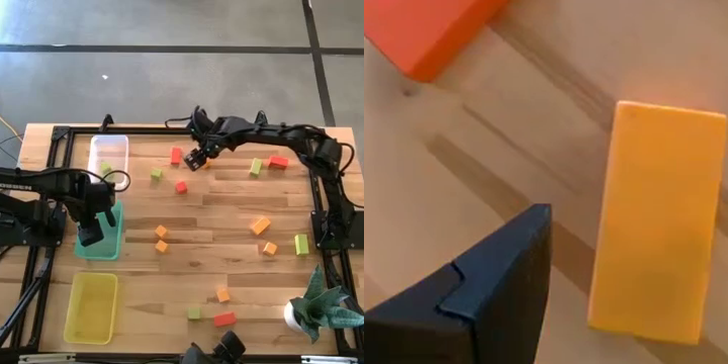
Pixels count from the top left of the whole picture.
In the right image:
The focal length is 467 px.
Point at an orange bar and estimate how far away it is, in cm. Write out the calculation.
Location: (656, 220)
Edge pixels: (642, 338), (674, 106)
Span in pixels = sqrt((674 - 642)^2 + (338 - 106)^2) = 234 px
Actual span ≈ 6.1 cm
Distance = focal length * actual span / span in pixels = 467 * 6.1 / 234 = 12.2 cm
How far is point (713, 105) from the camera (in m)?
0.152
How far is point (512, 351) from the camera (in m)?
0.076
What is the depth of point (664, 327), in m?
0.121
